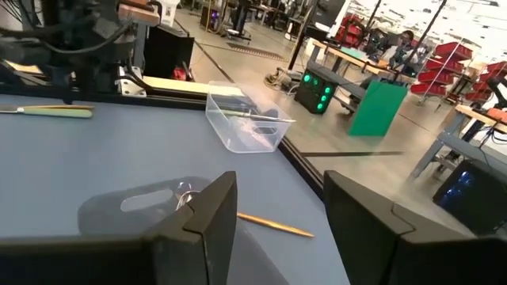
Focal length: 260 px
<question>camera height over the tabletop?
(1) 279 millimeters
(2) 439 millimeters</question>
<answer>1</answer>
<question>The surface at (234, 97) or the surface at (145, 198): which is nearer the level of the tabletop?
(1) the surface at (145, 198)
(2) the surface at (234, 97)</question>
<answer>2</answer>
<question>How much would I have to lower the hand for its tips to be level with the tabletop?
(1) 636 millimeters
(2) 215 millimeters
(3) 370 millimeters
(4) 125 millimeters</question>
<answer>2</answer>
